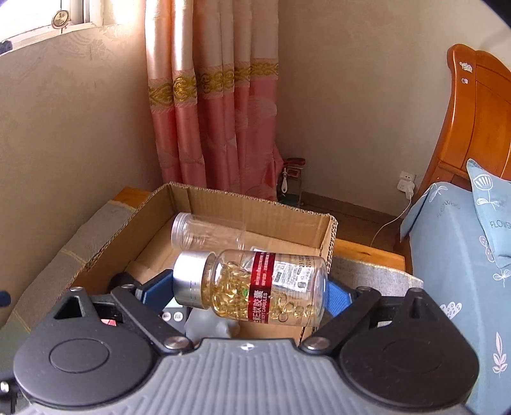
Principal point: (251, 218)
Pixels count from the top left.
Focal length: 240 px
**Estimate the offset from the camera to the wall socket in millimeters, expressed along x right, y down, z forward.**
(787, -172, 978)

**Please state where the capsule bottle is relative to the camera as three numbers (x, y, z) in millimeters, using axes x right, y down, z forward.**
(4, 34, 113)

